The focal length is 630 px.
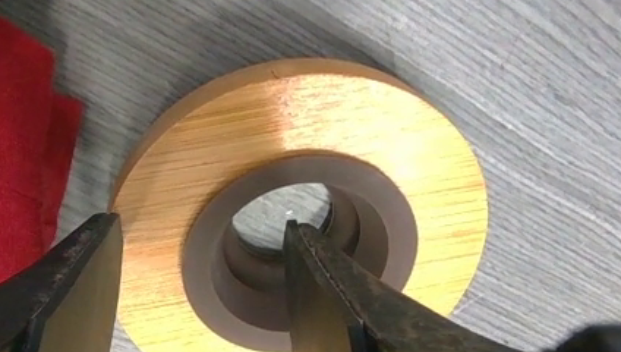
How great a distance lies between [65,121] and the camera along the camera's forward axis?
150mm

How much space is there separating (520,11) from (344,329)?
0.394 feet

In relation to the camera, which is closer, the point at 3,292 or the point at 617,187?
the point at 3,292

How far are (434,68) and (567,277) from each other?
95 mm

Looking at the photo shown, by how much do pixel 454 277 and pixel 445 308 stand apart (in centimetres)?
1.1

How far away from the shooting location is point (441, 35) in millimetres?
171

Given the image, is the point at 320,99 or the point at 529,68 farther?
the point at 529,68

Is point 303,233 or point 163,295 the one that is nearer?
point 303,233

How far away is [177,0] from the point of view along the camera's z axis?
0.487 ft

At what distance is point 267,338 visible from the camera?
0.17 m

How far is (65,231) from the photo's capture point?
0.556ft

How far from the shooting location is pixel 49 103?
13.9 centimetres

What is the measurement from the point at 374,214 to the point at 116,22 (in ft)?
0.26

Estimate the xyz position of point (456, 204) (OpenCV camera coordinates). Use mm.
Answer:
(36, 7, 167)

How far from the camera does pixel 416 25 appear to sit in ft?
0.55

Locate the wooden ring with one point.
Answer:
(387, 147)

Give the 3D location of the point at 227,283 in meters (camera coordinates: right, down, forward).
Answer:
(-0.022, 0.029, 0.168)

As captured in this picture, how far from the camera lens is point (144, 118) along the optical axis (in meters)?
0.16
